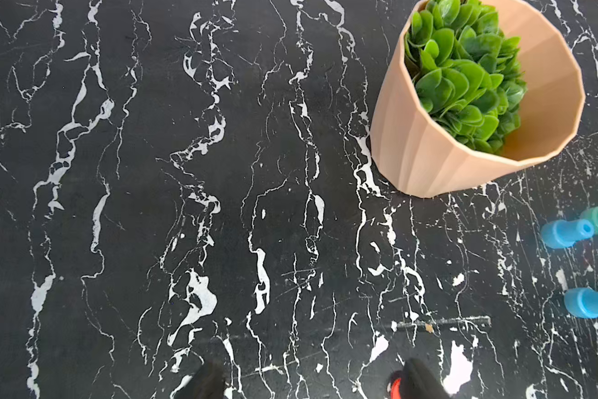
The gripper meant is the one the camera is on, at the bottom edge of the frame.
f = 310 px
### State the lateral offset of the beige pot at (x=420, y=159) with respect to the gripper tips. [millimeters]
right 77 millimeters

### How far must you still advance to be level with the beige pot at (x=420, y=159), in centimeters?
15 centimeters

